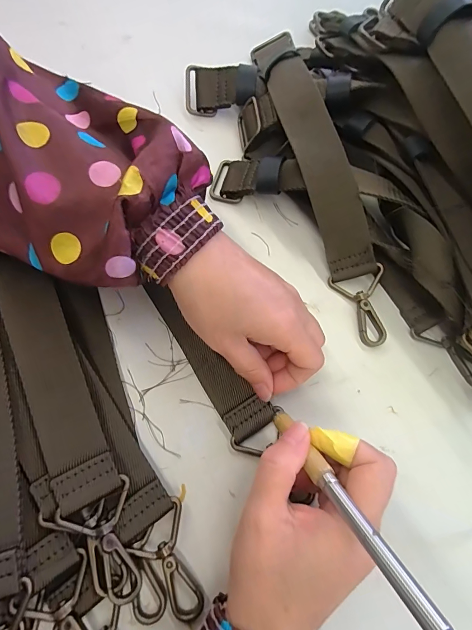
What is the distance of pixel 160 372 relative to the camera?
25.8cm

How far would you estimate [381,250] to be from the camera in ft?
0.918

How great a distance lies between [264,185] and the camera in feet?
0.949

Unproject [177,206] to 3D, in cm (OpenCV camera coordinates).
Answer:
(-3.2, -6.0, 19.4)

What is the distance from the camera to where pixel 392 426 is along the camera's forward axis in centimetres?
25.4

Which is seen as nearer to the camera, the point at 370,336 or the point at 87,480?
the point at 87,480

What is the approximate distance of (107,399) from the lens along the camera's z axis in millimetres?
241

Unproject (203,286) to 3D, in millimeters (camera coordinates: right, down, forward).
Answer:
(-18, -16, 198)

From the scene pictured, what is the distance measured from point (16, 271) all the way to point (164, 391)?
0.448 feet

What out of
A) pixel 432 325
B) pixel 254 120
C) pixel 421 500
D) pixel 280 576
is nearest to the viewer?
pixel 280 576

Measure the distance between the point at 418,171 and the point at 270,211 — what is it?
11.9cm

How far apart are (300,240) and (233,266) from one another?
0.118 meters

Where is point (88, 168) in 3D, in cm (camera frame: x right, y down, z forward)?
(-8.2, -8.1, 19.6)

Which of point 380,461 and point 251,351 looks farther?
point 251,351

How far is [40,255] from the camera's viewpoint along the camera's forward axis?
201mm

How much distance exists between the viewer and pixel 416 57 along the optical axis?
26.6 cm

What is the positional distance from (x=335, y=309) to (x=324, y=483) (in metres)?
0.143

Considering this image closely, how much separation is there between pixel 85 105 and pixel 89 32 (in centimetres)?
32.1

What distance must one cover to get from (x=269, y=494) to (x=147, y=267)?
5.52 inches

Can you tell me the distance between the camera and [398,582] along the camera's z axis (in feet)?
0.440

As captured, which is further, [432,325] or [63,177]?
[432,325]

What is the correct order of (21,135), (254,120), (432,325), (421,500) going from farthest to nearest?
(254,120), (432,325), (421,500), (21,135)

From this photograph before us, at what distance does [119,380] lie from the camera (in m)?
0.254
